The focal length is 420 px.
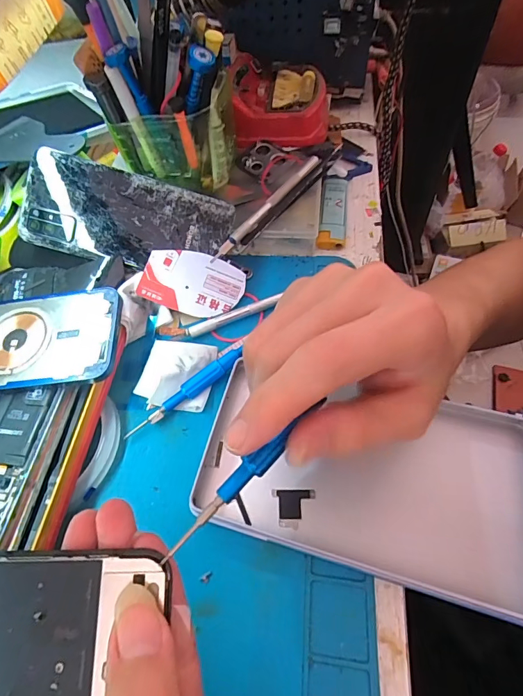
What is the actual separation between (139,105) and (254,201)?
0.373ft

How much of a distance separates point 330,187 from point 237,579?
30.4 cm

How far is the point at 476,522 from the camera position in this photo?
0.805 feet

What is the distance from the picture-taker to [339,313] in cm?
17.1

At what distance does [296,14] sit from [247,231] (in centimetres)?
22.8

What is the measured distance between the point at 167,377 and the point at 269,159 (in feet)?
0.706

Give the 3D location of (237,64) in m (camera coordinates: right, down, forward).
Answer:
(-0.023, -0.270, 0.365)

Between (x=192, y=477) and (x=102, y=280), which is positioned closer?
(x=192, y=477)

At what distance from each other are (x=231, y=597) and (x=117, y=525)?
0.095 meters

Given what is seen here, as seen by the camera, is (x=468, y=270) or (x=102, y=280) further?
(x=468, y=270)

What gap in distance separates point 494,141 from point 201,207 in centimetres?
178.6

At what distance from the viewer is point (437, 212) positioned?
1281 millimetres

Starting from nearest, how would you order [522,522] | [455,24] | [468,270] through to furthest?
1. [522,522]
2. [468,270]
3. [455,24]

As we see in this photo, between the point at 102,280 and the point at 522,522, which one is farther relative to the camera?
the point at 102,280

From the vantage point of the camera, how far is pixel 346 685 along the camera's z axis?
0.211 m

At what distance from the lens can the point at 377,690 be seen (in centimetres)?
21.0

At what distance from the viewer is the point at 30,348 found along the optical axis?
10.80 inches

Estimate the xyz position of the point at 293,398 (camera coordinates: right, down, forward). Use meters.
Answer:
(0.011, 0.017, 0.150)

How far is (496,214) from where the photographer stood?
1349 mm

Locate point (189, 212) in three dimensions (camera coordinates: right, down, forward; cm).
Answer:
(-5.5, -10.5, 30.6)

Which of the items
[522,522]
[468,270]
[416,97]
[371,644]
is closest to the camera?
[371,644]

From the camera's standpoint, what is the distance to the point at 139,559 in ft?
0.529

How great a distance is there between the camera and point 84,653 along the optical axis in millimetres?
154
